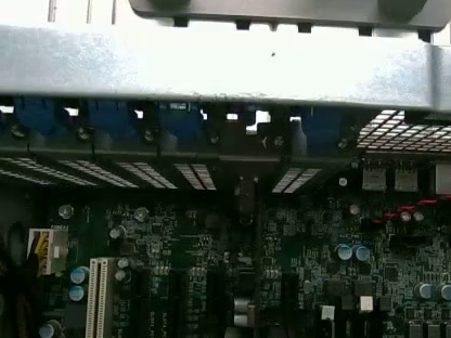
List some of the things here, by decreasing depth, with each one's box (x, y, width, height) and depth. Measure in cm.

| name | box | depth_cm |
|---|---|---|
| blue plastic clip | [301, 107, 42, 46] | 12.4 |
| blue plastic clip | [158, 103, 46, 41] | 12.4 |
| blue plastic clip | [14, 96, 55, 40] | 12.1 |
| blue plastic clip | [88, 100, 50, 40] | 12.0 |

